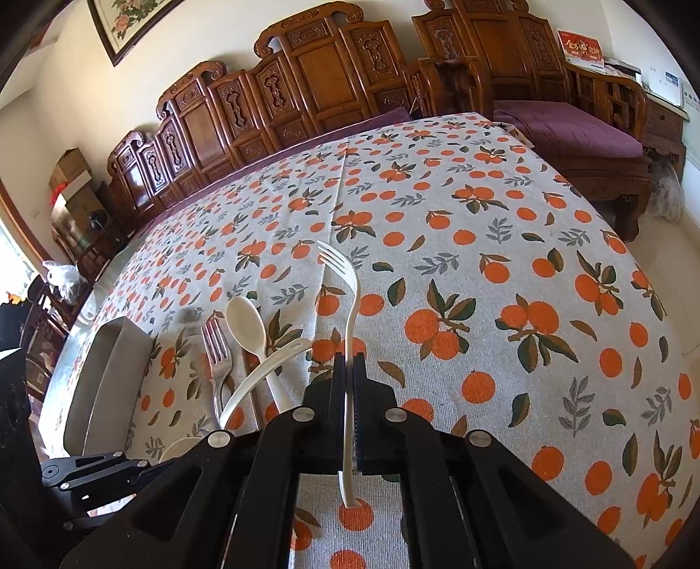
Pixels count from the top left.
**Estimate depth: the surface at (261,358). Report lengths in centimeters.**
20.9 cm.

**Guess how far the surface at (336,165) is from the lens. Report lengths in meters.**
0.430 m.

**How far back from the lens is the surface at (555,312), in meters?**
0.149 m.

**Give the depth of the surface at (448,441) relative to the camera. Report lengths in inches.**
2.8 in.

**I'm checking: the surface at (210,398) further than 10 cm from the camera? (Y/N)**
Y.

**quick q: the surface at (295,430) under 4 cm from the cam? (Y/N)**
N.

